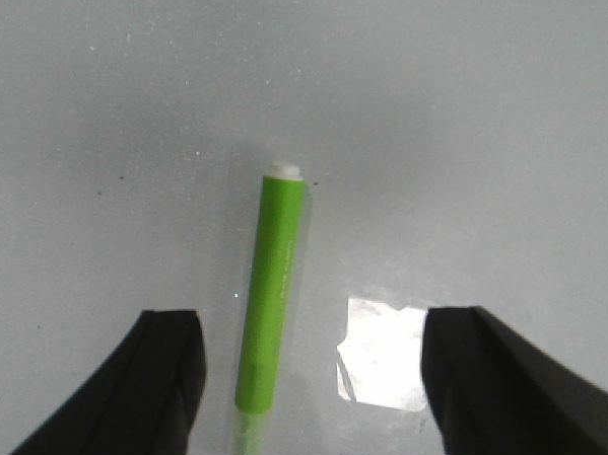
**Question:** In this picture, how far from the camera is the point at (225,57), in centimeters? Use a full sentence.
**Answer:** The depth of the point at (225,57) is 19.3 cm.

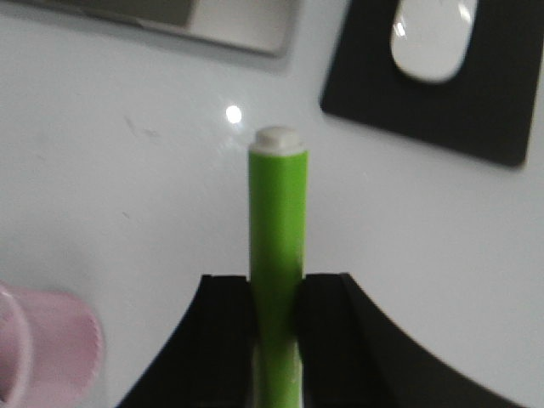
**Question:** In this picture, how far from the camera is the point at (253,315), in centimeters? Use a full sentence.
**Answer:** The depth of the point at (253,315) is 10.5 cm.

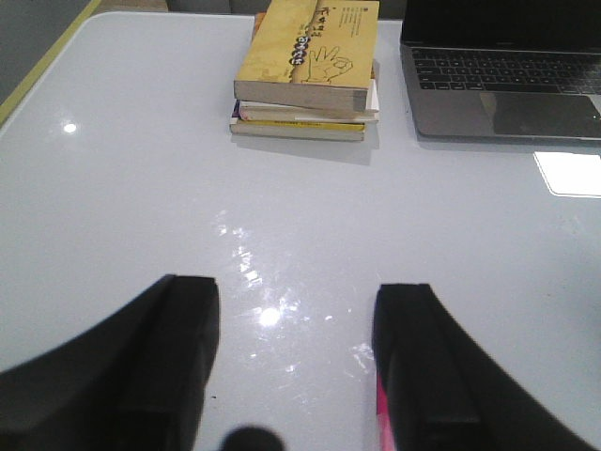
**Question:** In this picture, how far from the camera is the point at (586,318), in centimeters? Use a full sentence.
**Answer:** The depth of the point at (586,318) is 37.5 cm.

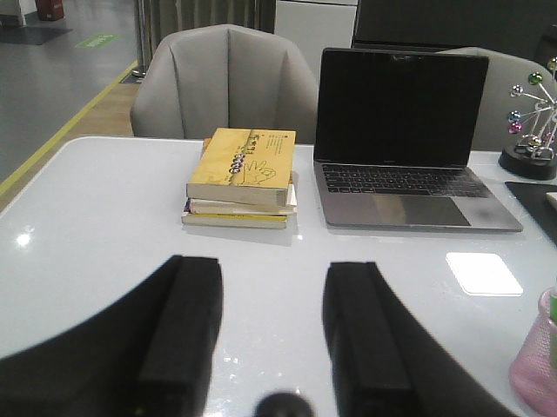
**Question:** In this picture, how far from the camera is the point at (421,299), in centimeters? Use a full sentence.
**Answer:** The depth of the point at (421,299) is 52.4 cm.

